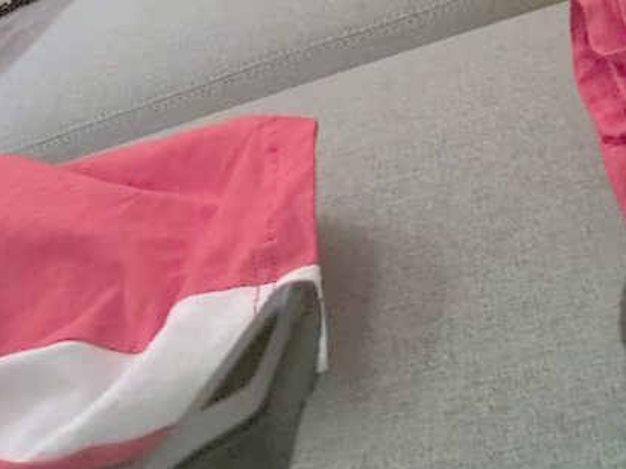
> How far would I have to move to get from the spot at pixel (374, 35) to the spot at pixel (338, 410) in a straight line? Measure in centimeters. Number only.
43.8
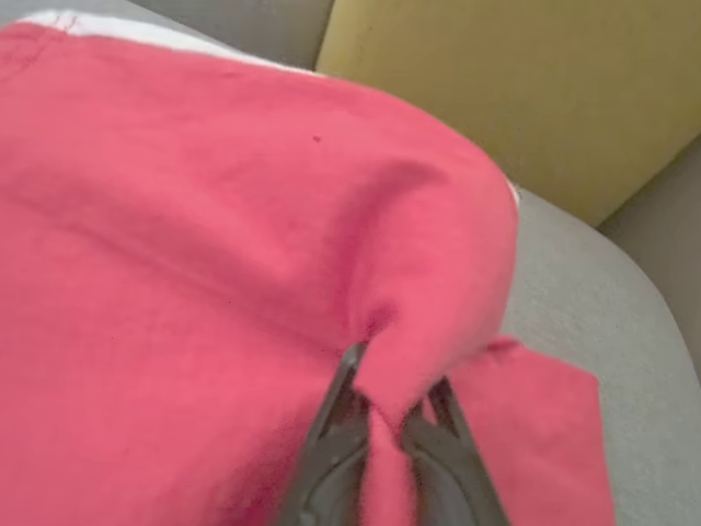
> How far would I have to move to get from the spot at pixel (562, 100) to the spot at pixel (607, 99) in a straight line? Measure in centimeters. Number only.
3.3
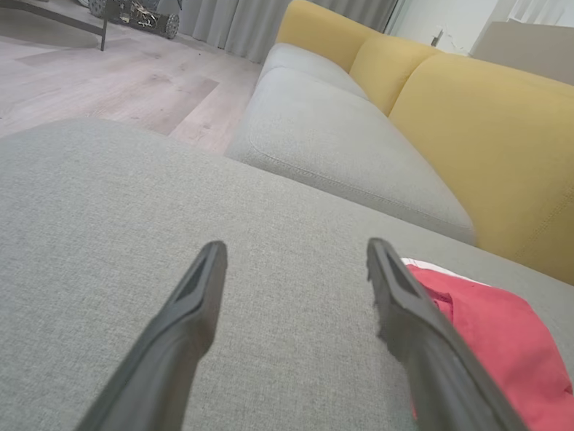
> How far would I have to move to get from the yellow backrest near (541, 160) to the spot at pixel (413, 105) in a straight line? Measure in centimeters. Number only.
77.6
